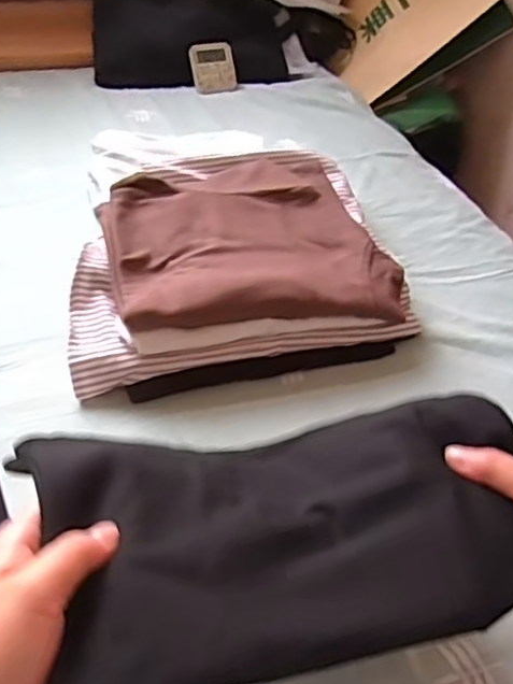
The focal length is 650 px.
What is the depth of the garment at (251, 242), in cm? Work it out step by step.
Edge pixels: (111, 283), (403, 271)
True size ~ 31.3 cm
Size in pixels = sqrt((403 - 111)**2 + (283 - 271)**2) = 292 px
Distance from the camera = focal length * true size / size in pixels = 650 * 31.3 / 292 = 69.7 cm
